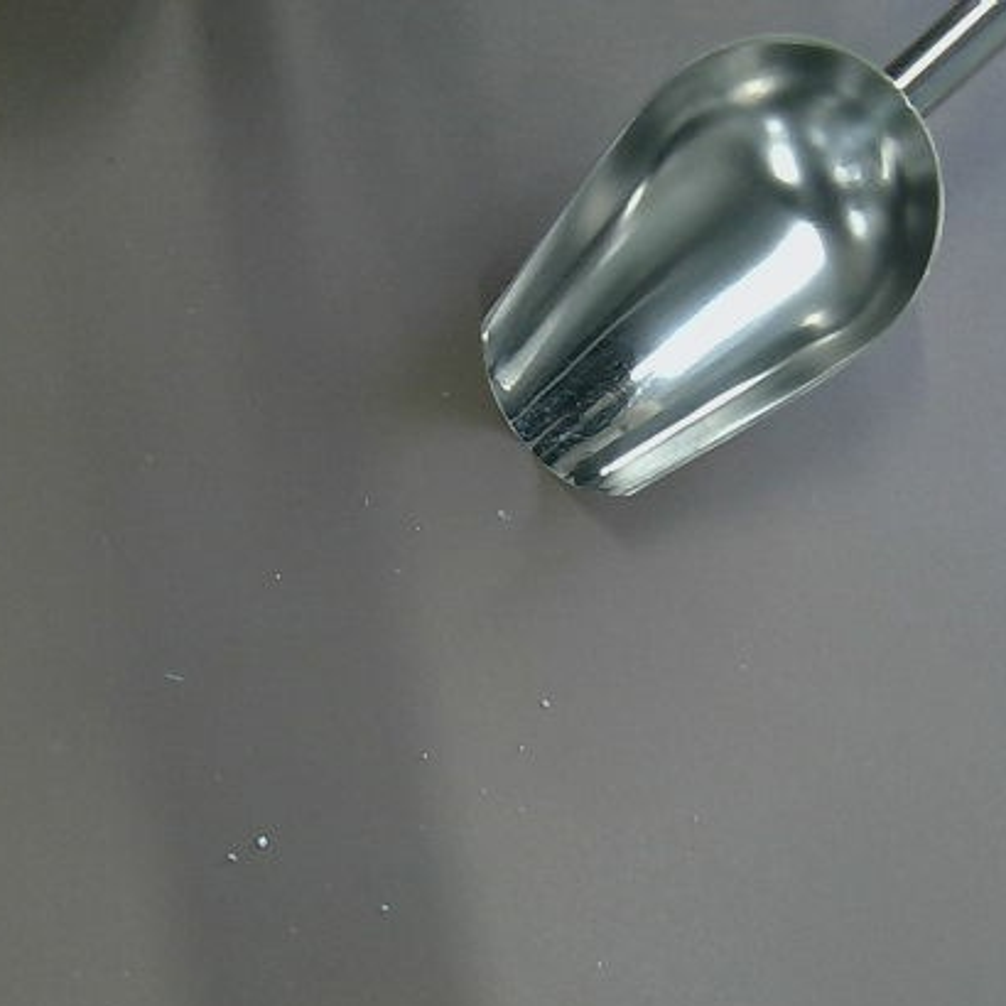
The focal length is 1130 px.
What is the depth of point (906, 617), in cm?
37.0
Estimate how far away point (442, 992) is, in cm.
37.2
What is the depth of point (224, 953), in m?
0.372
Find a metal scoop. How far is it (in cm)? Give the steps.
Position in the image: (729, 258)
Edges: (656, 93), (887, 324)
Apparent size = √((887 − 656)² + (324 − 93)²) = 327 px
True size ≈ 9.5 cm
Depth = focal length × true size / apparent size = 1130 × 9.5 / 327 = 32.8 cm
